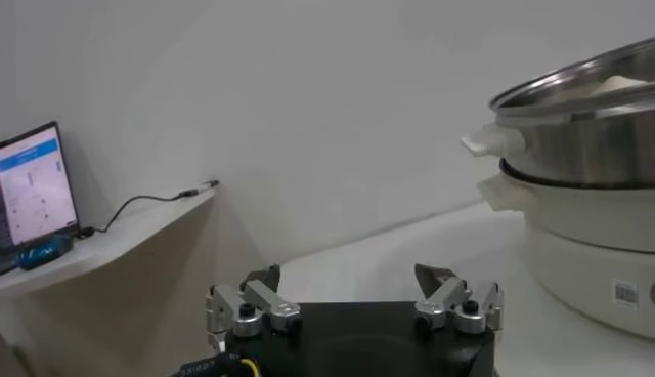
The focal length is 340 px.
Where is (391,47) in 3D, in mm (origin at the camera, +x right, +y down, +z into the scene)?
(113, -267, 623)

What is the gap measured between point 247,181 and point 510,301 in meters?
0.54

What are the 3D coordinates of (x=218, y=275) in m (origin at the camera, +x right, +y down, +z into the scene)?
(-0.266, 0.197, 0.793)

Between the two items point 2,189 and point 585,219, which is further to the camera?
point 2,189

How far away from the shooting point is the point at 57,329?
88.1 cm

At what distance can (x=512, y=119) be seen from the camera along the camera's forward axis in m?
0.32

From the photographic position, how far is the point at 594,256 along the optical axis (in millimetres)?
288

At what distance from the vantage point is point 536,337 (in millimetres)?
329

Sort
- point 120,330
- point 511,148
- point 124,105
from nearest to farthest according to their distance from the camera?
point 511,148
point 124,105
point 120,330

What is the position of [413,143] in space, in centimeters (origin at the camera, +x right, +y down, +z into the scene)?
(16.5, -9.4, 66.7)

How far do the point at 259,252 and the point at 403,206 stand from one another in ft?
1.11

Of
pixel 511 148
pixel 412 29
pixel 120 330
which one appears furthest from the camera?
pixel 120 330

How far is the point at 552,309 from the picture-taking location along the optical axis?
35.3 centimetres

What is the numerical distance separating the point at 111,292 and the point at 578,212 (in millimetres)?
968

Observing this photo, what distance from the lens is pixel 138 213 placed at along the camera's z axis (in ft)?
2.33

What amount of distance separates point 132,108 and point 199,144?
0.535 feet

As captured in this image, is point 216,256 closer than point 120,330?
Yes

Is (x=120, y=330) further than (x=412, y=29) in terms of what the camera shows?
Yes

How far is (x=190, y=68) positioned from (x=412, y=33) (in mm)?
440

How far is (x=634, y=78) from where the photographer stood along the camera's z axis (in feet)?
1.31

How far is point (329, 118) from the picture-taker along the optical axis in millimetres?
671

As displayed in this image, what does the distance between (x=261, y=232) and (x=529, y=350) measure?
558 mm

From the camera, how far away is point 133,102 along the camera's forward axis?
2.329ft
